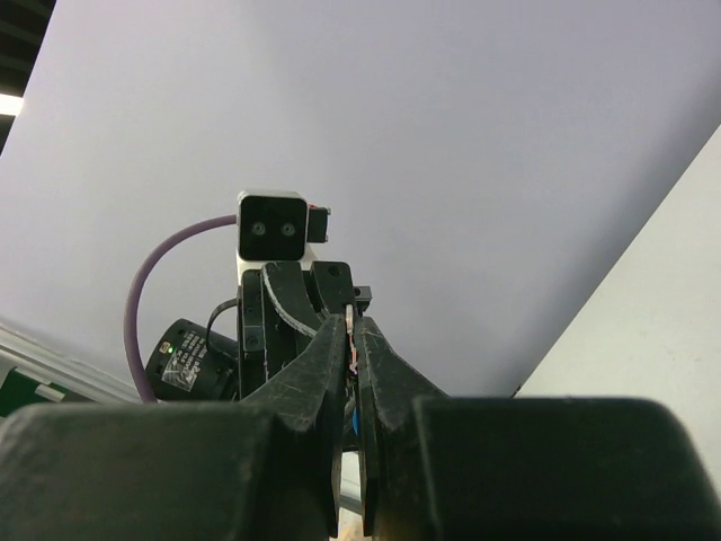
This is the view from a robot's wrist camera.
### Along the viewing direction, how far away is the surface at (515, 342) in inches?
31.8

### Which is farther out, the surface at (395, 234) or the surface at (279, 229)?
surface at (395, 234)

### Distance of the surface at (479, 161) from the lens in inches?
28.0

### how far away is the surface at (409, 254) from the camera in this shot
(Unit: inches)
29.4

